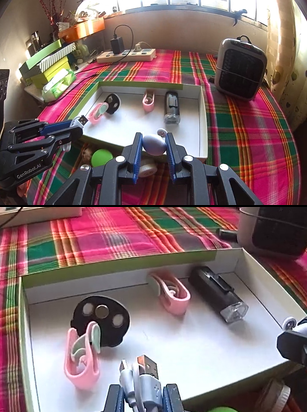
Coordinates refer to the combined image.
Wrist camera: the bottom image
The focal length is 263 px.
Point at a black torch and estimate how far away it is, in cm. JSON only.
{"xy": [218, 293], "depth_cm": 24.0}
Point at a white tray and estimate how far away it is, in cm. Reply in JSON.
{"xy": [252, 360], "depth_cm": 21.5}
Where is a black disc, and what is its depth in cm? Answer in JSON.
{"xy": [102, 319], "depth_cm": 20.7}
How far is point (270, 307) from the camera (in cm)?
25.6
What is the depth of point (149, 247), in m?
0.32
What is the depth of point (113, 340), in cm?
20.4
